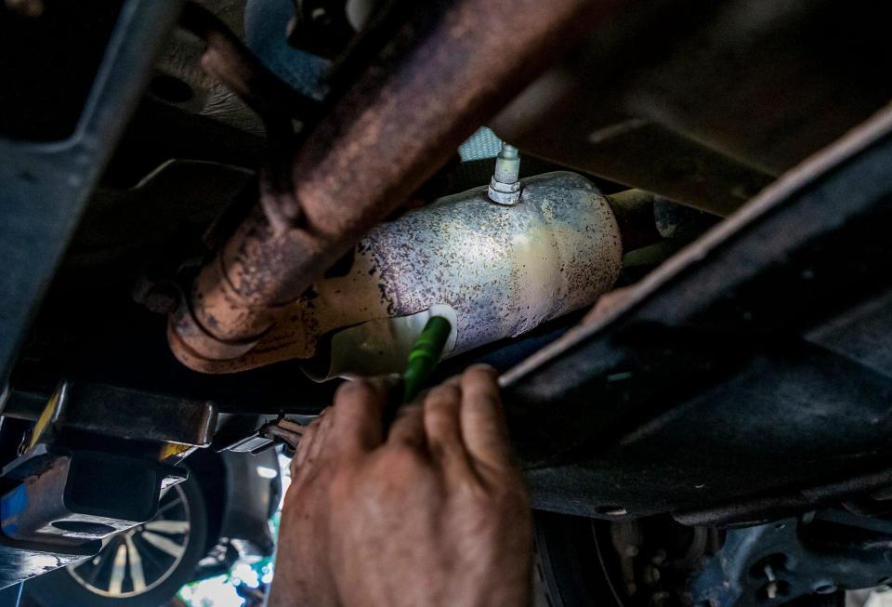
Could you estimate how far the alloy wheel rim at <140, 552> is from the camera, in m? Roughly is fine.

3.67 m

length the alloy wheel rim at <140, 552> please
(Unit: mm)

400 mm

